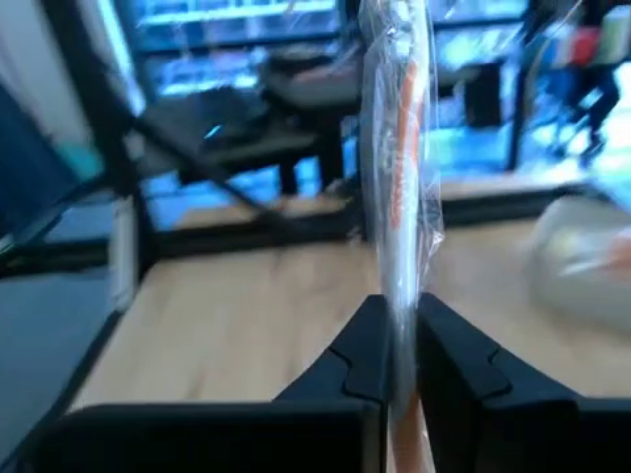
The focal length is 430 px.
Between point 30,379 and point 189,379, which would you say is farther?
point 30,379

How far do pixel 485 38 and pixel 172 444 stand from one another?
3651 mm

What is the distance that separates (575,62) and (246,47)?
223.7 centimetres

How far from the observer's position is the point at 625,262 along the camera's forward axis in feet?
1.444

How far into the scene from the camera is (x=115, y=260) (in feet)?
2.001

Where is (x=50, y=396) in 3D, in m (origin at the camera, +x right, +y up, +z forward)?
(-0.270, -0.164, 0.469)

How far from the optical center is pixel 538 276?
46.5 cm

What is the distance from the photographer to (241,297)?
57.4 cm

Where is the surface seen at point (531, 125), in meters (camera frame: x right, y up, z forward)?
(1.711, 0.880, 3.194)

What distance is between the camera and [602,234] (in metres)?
0.478

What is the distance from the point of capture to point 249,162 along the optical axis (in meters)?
0.885

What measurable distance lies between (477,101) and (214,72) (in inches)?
79.11

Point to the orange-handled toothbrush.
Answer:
(401, 145)

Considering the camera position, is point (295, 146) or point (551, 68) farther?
point (551, 68)

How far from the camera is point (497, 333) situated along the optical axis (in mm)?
455

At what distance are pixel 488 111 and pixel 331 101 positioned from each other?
2667 mm

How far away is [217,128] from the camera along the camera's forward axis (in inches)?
37.57

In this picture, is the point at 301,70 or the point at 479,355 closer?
the point at 479,355
